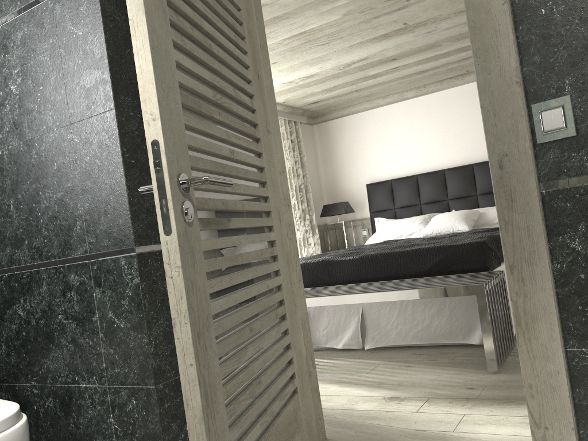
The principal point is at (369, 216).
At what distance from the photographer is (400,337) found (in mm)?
4036

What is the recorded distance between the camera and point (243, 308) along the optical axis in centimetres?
182

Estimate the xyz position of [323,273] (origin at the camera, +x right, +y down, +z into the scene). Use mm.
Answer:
(-401, 494, 4403)

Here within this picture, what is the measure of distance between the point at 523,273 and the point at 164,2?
56.3 inches

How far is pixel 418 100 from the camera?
7.00 meters

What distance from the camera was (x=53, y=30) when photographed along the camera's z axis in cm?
212

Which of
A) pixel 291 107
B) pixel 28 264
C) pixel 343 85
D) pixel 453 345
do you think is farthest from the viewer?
pixel 291 107

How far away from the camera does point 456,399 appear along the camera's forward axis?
277cm

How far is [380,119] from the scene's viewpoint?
7264 mm

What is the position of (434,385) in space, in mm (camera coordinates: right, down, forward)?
(396, 1029, 3057)

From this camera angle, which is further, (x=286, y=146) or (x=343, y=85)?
(x=286, y=146)

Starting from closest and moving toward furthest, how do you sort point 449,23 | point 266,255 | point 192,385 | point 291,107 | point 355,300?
point 192,385
point 266,255
point 355,300
point 449,23
point 291,107

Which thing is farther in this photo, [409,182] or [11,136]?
[409,182]

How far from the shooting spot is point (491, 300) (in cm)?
325

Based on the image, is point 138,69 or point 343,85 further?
point 343,85

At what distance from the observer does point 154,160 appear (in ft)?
4.56

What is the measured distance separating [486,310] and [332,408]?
3.63 feet

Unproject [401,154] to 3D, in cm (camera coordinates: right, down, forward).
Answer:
(45, -89, 715)

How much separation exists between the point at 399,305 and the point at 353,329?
473mm

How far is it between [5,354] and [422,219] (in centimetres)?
479

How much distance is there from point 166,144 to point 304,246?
5599 mm

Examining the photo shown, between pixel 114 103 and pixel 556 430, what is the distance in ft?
6.61

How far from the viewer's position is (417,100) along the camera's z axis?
700 cm
